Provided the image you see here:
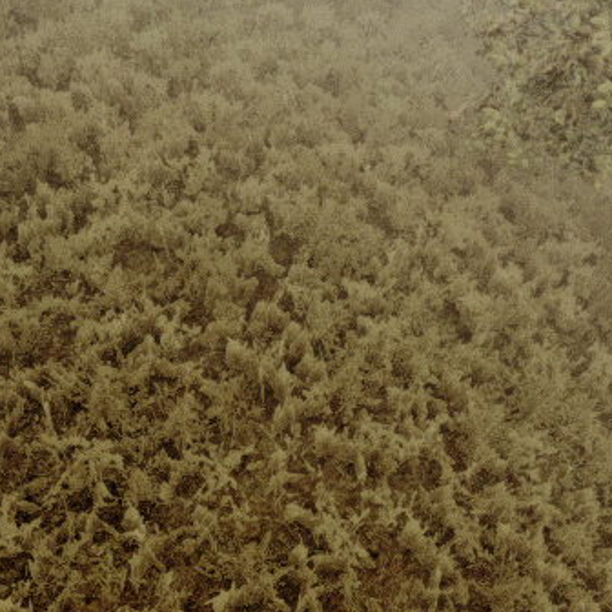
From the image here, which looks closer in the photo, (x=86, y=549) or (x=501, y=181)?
(x=86, y=549)

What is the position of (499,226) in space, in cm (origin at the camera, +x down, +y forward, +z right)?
(-102, 714, 250)

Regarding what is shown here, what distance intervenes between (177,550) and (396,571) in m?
1.63

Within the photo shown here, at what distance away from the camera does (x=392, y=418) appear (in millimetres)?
5602

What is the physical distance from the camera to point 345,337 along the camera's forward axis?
5.96 meters

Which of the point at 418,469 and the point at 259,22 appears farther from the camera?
the point at 259,22

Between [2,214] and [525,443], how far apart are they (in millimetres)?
5374

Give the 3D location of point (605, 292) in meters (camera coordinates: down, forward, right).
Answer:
(-0.16, 6.42, 3.49)

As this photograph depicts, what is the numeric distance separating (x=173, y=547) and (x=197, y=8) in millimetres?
7430

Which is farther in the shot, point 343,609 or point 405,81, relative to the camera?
point 405,81

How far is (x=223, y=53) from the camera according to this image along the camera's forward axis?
7.52 m

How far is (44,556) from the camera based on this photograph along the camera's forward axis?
4498mm

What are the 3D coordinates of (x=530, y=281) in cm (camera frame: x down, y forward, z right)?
(-31, 681, 274)

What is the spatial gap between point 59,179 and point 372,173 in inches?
139

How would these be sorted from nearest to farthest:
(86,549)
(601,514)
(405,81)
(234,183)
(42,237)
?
(86,549)
(601,514)
(42,237)
(234,183)
(405,81)

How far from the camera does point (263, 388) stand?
5318mm

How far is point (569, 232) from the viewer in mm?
7138

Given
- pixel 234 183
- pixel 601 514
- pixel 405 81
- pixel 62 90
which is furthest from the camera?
pixel 405 81

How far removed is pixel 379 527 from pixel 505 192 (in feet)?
15.6

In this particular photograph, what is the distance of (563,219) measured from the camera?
22.3 ft

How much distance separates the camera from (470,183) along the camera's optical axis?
7628mm

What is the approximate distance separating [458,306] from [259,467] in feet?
8.49

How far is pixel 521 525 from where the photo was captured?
17.0ft
